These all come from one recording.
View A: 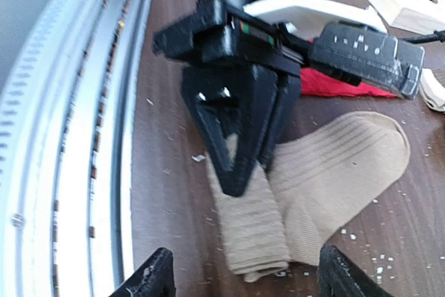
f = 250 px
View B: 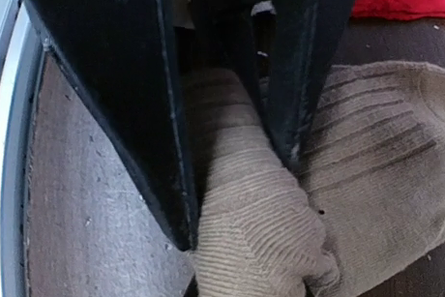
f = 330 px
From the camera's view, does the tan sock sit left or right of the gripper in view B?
right

